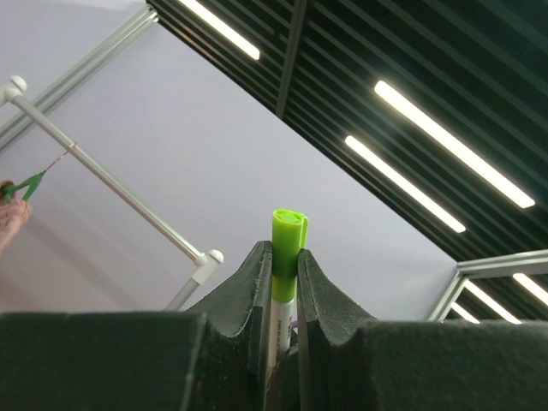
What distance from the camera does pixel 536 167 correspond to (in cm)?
189.3

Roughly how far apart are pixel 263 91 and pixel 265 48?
517 millimetres

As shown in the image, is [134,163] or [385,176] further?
[385,176]

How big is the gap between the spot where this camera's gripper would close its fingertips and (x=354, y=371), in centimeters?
11.7

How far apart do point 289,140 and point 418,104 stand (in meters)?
1.580

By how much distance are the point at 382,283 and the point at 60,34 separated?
91.1 cm

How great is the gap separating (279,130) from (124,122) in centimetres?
37.1

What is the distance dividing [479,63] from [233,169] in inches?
57.78

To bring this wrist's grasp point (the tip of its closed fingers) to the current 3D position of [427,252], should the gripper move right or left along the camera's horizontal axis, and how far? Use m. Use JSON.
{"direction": "right", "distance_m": 0.362}

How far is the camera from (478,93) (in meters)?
1.829

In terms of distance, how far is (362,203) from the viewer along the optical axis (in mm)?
881

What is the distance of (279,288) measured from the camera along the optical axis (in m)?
0.144

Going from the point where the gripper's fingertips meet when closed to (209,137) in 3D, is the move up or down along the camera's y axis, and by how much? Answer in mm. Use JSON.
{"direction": "up", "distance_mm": 184}

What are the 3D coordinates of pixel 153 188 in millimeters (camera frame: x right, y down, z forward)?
(-276, -38, 858)

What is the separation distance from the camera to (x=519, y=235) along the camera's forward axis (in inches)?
93.17

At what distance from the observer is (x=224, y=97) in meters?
0.925

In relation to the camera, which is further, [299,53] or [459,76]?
[299,53]

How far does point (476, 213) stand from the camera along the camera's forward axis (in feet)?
8.365

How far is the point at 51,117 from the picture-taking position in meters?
0.883

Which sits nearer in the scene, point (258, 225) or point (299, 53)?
point (258, 225)

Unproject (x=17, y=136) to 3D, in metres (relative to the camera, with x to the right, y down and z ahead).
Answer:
(-0.590, -0.159, 0.863)

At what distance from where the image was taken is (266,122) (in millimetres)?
915

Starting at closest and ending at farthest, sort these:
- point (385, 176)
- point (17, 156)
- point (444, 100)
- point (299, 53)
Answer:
point (17, 156) < point (444, 100) < point (299, 53) < point (385, 176)

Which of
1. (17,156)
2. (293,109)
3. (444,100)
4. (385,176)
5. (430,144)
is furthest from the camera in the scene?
(293,109)

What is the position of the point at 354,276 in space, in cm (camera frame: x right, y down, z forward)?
(18.4, 16.2, 84.3)

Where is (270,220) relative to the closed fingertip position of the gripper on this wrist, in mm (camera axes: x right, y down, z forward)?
(-13, 15, 709)

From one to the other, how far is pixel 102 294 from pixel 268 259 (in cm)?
77.6
